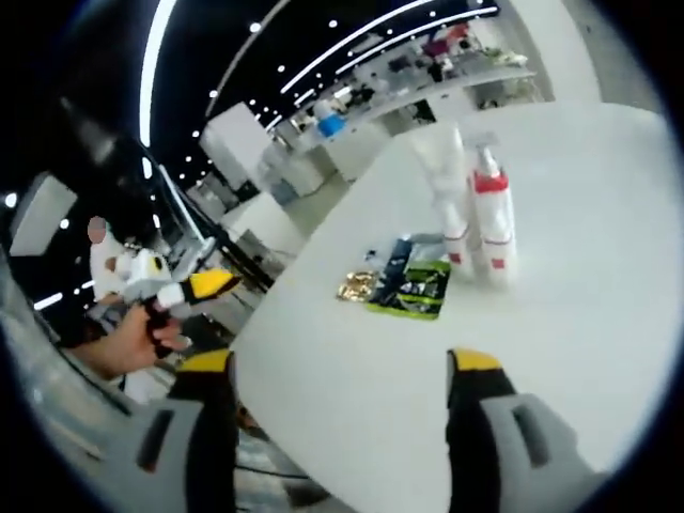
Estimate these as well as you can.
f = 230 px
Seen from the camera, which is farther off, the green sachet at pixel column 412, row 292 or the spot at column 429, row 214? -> spot at column 429, row 214
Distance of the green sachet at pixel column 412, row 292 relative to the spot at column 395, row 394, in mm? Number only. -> 144
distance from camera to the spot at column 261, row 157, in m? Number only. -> 3.909
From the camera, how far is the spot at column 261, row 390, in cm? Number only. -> 30.5
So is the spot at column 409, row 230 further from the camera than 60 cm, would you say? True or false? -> False.
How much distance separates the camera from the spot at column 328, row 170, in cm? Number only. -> 367.3
